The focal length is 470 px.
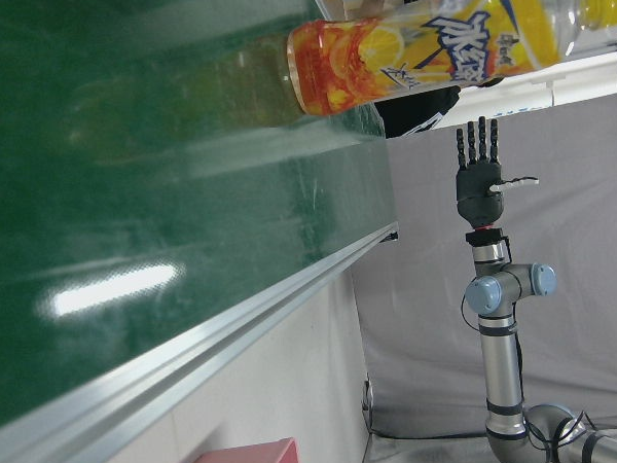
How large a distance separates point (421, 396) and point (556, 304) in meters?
0.52

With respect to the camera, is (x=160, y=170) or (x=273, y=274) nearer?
(x=160, y=170)

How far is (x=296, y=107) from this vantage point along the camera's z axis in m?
0.32

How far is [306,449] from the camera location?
34.68 inches

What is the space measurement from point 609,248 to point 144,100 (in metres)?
1.58

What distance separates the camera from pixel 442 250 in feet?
5.01

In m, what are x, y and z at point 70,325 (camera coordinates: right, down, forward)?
(-0.049, 0.019, 0.098)

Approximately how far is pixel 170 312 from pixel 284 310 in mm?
109

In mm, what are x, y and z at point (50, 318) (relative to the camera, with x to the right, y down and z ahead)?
(-51, 17, 93)

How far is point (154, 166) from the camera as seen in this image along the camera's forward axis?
0.14m

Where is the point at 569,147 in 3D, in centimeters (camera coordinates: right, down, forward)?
(78.3, -25.2, 141.7)

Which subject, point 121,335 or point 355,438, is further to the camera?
point 355,438

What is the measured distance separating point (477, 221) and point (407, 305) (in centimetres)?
48.5

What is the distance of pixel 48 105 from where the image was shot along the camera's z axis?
100 mm

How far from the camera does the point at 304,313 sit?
1.00 metres

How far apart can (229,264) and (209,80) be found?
2.82 inches

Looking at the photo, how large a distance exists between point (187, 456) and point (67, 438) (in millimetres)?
457

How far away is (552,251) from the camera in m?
1.45

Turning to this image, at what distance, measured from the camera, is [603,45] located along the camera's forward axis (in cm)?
136.7

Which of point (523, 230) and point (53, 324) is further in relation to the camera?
point (523, 230)

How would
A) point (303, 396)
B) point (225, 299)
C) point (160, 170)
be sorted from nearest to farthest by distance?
point (160, 170) < point (225, 299) < point (303, 396)

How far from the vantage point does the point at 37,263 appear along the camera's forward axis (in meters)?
0.09

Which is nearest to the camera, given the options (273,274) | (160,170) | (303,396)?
(160,170)
